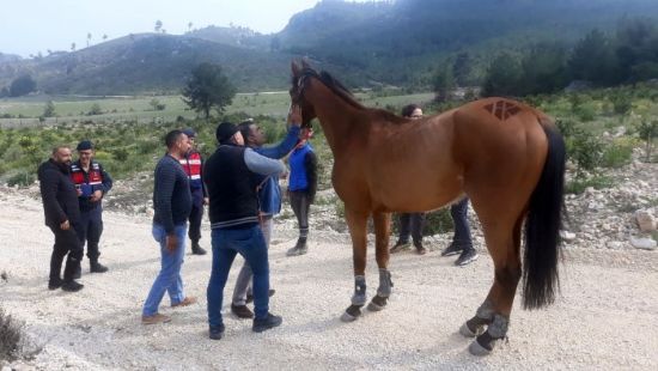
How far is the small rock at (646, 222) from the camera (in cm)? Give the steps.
Edges: (646, 210), (646, 232)
Actual size ≈ 28.9 cm
Size in the image = 232 − 210 = 22 px
Focal length ≈ 590 px
Distance = focal length × actual size / size in the image = 590 × 28.9 / 22 = 775.0 cm
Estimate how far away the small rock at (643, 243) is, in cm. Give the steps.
Edges: (630, 241), (657, 244)
Actual size ≈ 34.5 cm
Size in the image = √((657 − 630)² + (244 − 241)²) = 27 px
Distance = focal length × actual size / size in the image = 590 × 34.5 / 27 = 753.9 cm
